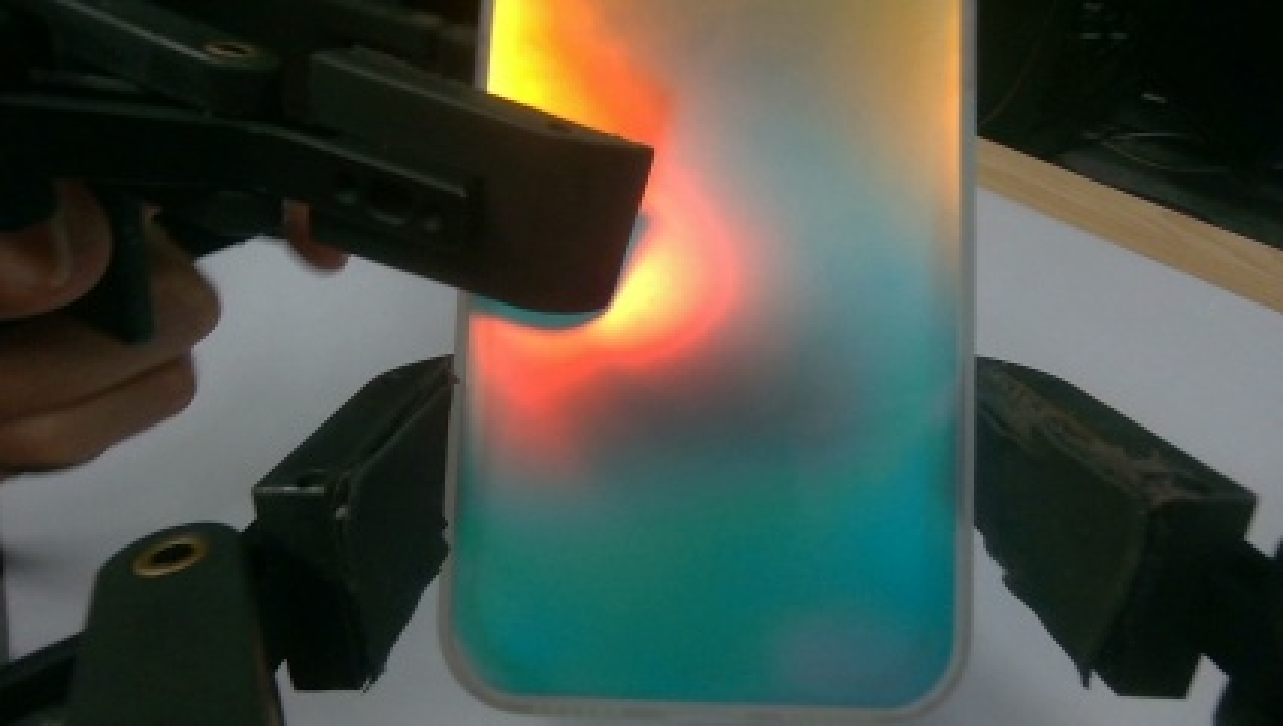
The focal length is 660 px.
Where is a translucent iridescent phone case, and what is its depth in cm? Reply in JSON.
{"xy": [709, 512], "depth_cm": 8.2}
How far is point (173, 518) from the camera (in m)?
0.255
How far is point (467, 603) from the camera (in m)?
0.082
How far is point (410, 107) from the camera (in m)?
0.072
